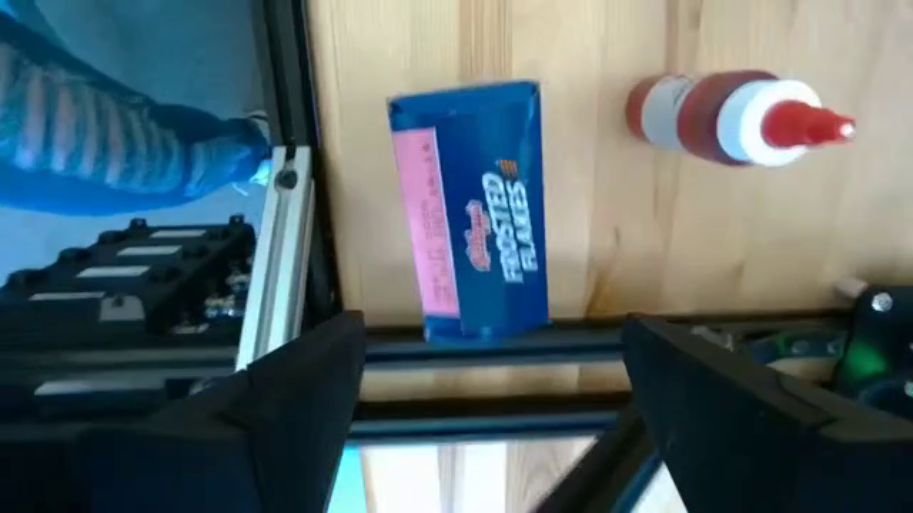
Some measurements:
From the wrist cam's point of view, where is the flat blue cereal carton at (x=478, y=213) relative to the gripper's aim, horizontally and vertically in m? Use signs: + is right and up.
-0.004, 0.022
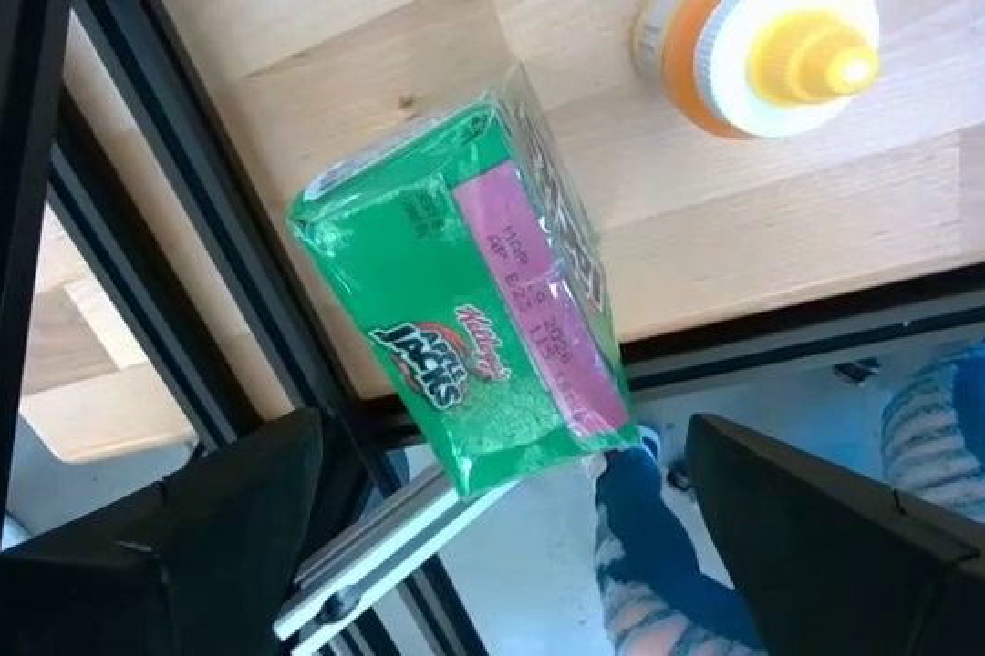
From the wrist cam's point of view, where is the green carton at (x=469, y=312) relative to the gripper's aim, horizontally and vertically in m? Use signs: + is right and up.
-0.006, 0.024
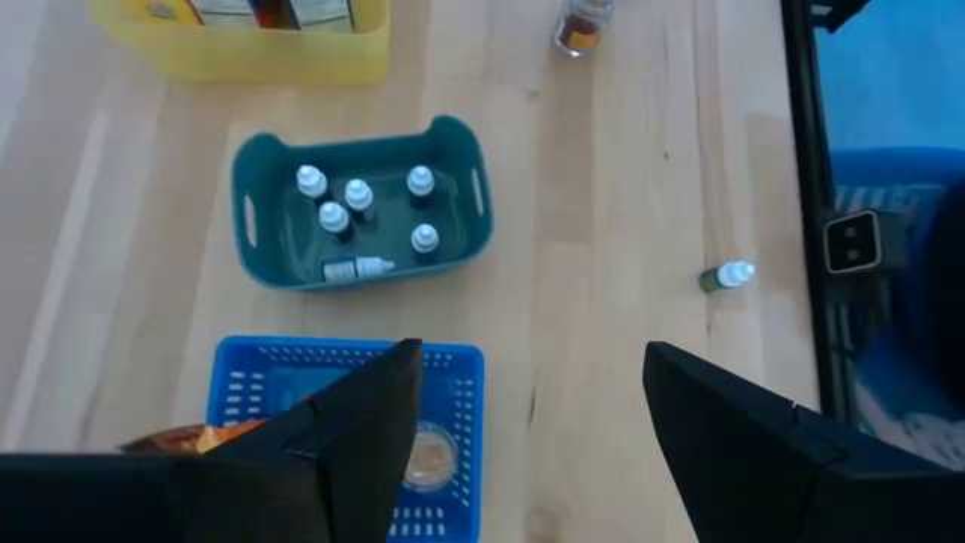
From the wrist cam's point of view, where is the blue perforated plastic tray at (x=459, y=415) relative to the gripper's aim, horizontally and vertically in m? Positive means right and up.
-0.029, -0.138
